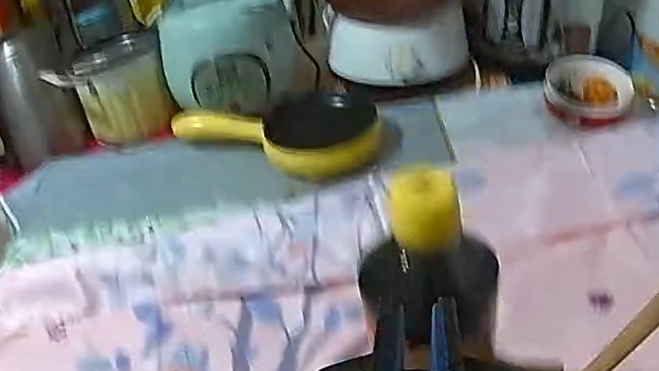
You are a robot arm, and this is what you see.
* **the yellow cap grasp width:** 34 mm
* **sensor-to-yellow cap distance:** 283 mm
